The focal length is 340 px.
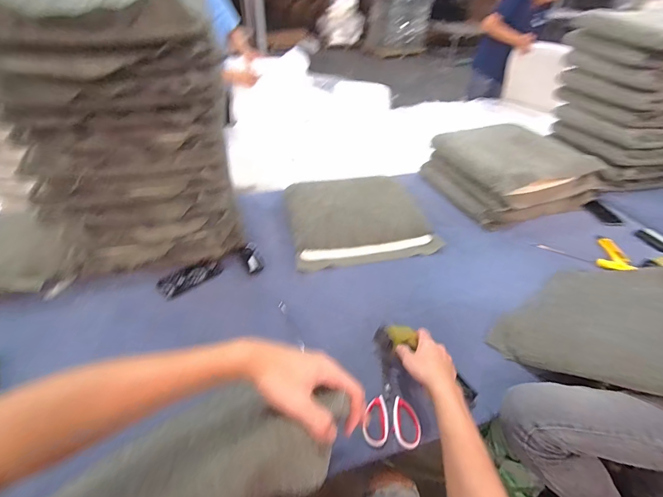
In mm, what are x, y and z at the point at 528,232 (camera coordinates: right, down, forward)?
(652, -53, 1121)

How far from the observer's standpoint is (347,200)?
1155mm

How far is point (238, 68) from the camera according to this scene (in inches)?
79.20

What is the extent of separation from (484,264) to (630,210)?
74.7cm

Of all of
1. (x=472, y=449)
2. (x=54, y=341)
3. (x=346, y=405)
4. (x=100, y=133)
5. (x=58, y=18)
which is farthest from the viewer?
(x=54, y=341)

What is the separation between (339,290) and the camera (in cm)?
89.2

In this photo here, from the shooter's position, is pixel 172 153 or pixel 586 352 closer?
pixel 586 352

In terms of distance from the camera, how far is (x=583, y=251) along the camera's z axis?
1.06m

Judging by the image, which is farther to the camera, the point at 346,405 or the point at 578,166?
the point at 578,166

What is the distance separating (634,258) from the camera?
1023mm

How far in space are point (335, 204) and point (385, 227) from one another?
183 mm

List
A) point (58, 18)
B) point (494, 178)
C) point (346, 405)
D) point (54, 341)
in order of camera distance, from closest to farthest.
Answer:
point (346, 405)
point (58, 18)
point (54, 341)
point (494, 178)

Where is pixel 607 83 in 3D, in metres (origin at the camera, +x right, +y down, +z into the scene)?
(1.024, -0.613, 1.258)

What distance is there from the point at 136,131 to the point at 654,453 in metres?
1.11

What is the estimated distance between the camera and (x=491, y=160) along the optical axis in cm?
117.0

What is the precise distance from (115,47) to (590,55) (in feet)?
5.11

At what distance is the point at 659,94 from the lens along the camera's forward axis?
3.748 ft

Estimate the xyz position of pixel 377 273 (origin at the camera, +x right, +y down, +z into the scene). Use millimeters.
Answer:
(126, 68, 924)

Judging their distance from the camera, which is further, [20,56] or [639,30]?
[639,30]

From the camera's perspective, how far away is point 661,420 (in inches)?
21.36

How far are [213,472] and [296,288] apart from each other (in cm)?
61.2

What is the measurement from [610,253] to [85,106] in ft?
4.68

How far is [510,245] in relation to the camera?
108.0 cm
